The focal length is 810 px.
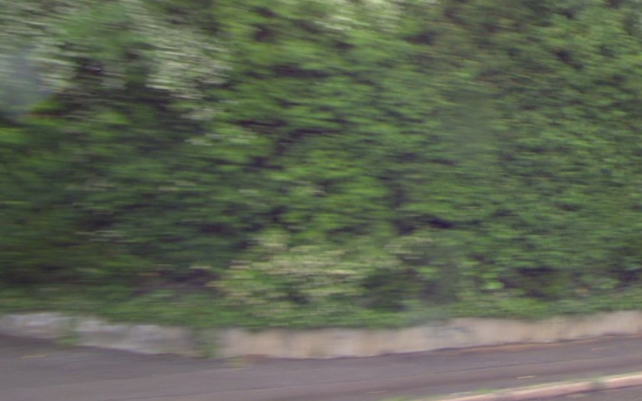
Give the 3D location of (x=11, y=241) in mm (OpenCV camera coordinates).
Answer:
(-3277, 426, 9161)

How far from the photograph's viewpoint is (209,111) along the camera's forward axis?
8.67m

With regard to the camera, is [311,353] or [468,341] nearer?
[311,353]

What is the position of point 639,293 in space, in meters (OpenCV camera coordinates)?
(4.21, 1.18, 10.36)

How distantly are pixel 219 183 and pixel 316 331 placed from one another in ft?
5.95

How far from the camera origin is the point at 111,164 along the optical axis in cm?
882

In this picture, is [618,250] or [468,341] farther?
[618,250]

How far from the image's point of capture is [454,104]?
30.8 feet

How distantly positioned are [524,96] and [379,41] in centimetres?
203

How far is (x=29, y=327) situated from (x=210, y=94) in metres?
3.21

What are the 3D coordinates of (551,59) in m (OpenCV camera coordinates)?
(2.93, -1.72, 10.09)

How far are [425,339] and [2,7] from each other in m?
5.43

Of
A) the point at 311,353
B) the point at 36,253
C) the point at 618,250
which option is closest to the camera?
the point at 311,353

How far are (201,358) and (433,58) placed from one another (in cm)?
412

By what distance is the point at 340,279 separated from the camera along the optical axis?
862cm

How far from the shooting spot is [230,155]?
28.2 feet

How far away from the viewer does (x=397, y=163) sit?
912cm

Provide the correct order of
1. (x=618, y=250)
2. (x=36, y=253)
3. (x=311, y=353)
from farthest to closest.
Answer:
(x=618, y=250) → (x=36, y=253) → (x=311, y=353)

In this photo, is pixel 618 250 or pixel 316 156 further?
pixel 618 250

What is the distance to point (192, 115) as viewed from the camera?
866 centimetres

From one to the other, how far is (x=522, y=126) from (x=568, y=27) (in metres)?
1.44

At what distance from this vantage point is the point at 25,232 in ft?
30.0

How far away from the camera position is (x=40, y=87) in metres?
9.17
